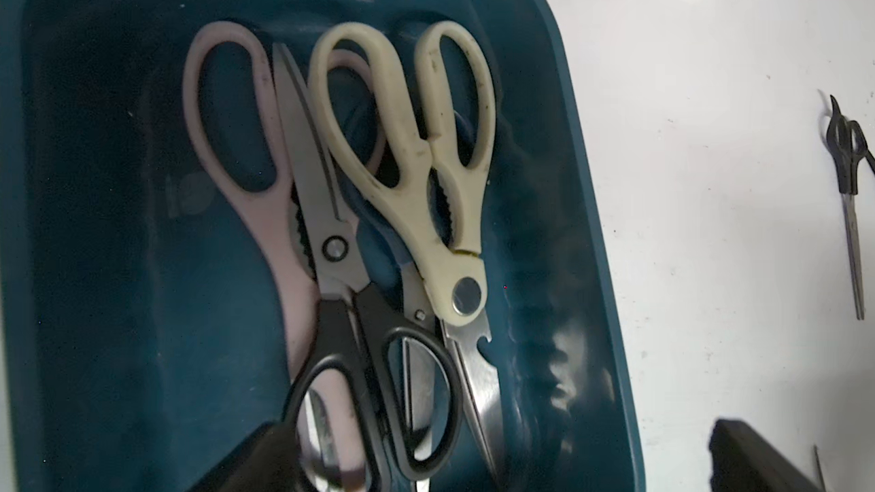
Relative to the gripper, the dark teal storage box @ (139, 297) is on the left.
In the pointing direction, the distance still to close between the jaws and the dark teal storage box is 6.0 cm.
